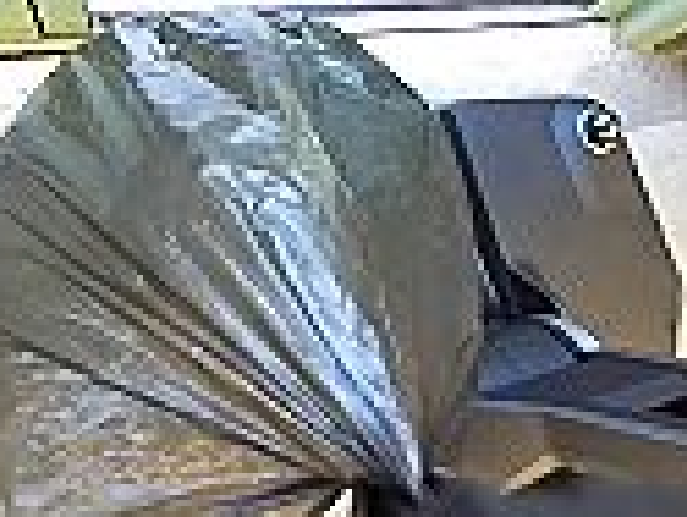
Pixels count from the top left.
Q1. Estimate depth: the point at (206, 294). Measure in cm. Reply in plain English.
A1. About 13.1 centimeters from the camera.

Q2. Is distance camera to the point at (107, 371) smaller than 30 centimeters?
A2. yes

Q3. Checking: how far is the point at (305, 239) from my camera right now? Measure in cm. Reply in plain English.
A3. That's 13.8 centimeters.

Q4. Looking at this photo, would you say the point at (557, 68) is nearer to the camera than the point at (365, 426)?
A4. no

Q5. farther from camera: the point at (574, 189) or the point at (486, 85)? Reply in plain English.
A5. Probably the point at (486, 85).

